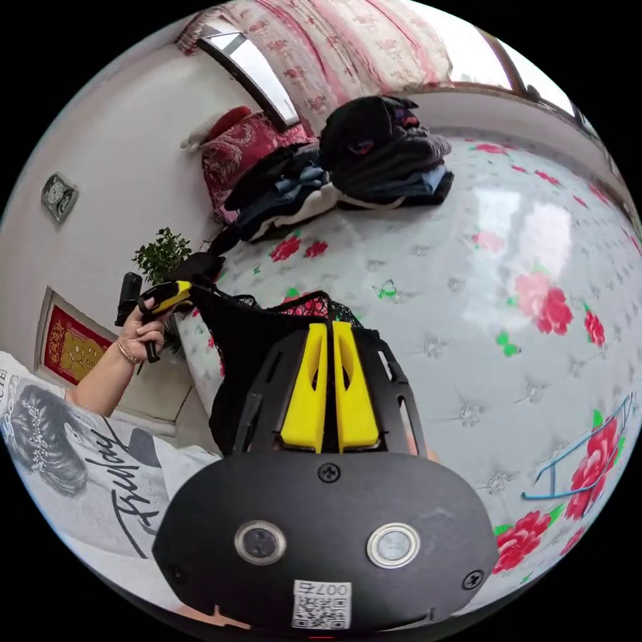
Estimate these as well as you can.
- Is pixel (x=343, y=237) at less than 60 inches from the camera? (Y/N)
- Y
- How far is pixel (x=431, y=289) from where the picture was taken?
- 13.8 inches
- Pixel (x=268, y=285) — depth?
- 25.2 inches
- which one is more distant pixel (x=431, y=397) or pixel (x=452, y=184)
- pixel (x=452, y=184)
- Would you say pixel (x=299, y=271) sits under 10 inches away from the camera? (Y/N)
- N
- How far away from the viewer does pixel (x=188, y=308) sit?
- 36.6 inches
